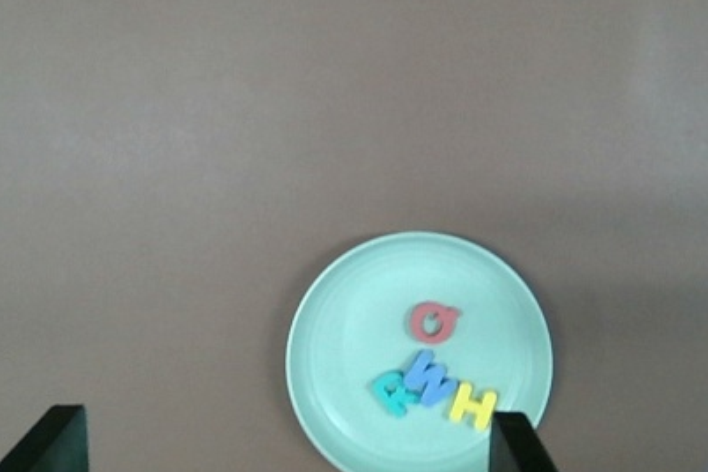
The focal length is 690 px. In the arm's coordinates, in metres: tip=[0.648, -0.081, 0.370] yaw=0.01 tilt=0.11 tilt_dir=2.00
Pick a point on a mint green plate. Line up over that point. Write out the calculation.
Mint green plate: at (349, 337)
Going straight down, the gripper lands at: (342, 272)
Offset right in the picture ≈ 0.004 m
Offset up in the picture ≈ -0.053 m
Picture right, in the arm's axes = (cos(yaw), sin(yaw)) = (cos(0.01), sin(0.01)) = (1.000, 0.010)
Picture up, in the arm's axes = (-sin(yaw), cos(yaw)) = (-0.010, 1.000)
Move = offset right * picture right + offset up * picture up = 0.004 * (1.000, 0.010) + (-0.053) * (-0.010, 1.000) = (0.005, -0.053) m
Goal = tip + move = (0.648, -0.081) + (0.005, -0.053) = (0.653, -0.134) m
Distance to move = sqrt(0.005^2 + (-0.053)^2) = 0.053 m
Lined up to begin with (within 0.02 m)? 0.053 >= 0.02, so no
